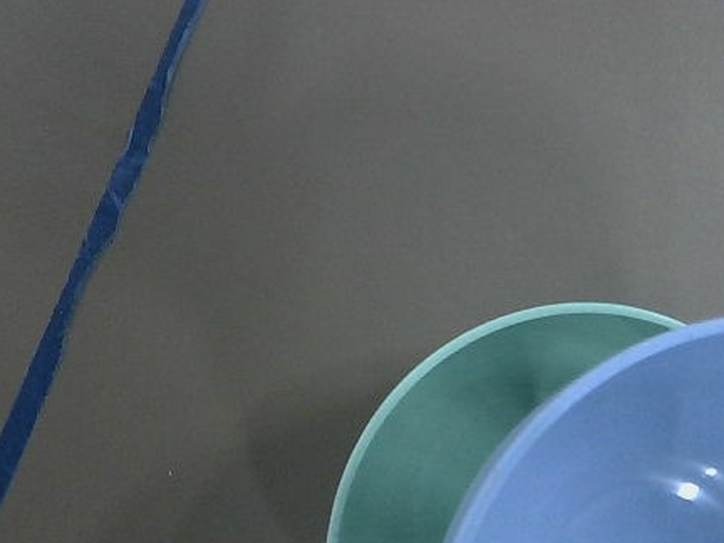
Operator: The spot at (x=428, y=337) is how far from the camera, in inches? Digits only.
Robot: 11.6
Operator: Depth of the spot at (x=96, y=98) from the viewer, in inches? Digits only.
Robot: 11.3
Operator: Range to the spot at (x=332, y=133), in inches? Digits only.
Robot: 11.5
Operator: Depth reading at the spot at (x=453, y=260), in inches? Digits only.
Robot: 11.6
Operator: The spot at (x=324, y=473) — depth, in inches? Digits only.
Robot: 11.4
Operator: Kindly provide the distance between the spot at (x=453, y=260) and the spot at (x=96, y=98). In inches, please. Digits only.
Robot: 5.7
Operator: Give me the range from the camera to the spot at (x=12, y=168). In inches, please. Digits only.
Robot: 11.2
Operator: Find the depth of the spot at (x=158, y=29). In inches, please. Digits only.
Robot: 11.4
